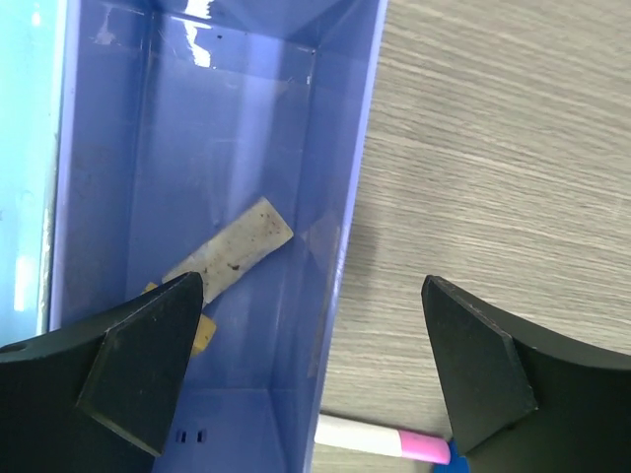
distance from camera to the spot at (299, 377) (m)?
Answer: 0.139 m
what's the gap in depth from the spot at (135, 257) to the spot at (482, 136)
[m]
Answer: 0.031 m
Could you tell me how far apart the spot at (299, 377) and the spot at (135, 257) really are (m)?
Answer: 0.083 m
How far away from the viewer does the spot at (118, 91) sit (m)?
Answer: 0.127 m
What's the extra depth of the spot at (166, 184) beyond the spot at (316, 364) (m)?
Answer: 0.037 m
